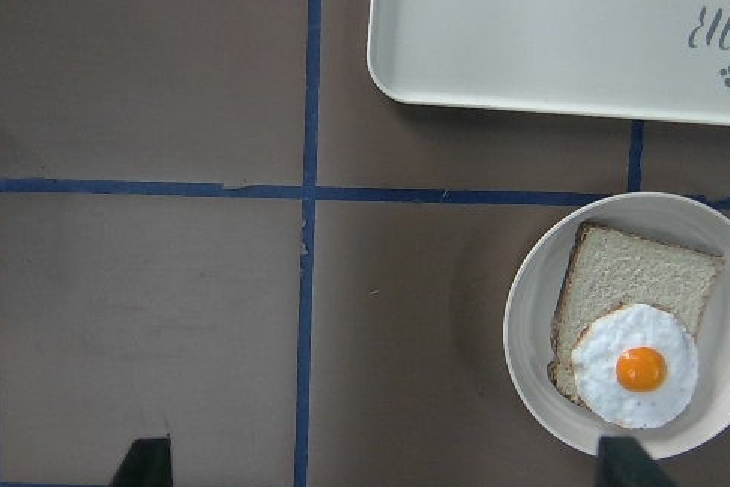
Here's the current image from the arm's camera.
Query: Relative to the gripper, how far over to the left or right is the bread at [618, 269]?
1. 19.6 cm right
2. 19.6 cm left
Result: 1
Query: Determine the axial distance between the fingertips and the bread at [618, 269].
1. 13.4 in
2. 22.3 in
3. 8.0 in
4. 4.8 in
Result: 1
